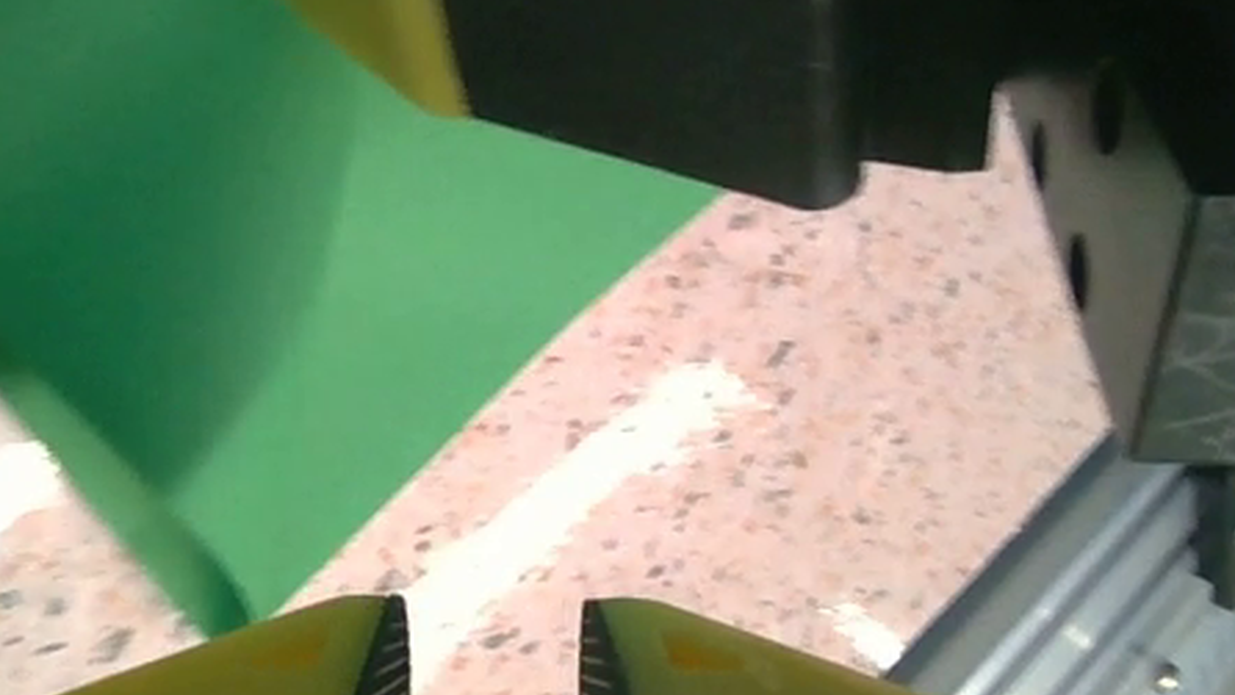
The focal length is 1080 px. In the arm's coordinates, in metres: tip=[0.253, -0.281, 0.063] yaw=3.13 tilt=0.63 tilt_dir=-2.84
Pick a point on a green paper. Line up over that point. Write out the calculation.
Green paper: pixel (247, 281)
Going straight down, the gripper lands at: (259, 431)
Offset right in the image ≈ 0.000 m
Offset up in the image ≈ 0.020 m
Image right, in the arm's axes = (cos(yaw), sin(yaw)) = (cos(3.13), sin(3.13)) = (-1.000, 0.012)
Image up, in the arm's axes = (-sin(yaw), cos(yaw)) = (-0.012, -1.000)
Move = offset right × image right + offset up × image up = 0.000 × (-1.000, 0.012) + 0.020 × (-0.012, -1.000) = (0.000, -0.020) m
Goal = tip + move = (0.253, -0.281) + (0.000, -0.020) = (0.253, -0.301) m
Distance to move = √(0.000² + (-0.020)²) = 0.02000 m
Already lined up (within 0.02 m)? 0.02000 ≥ 0.02, so no
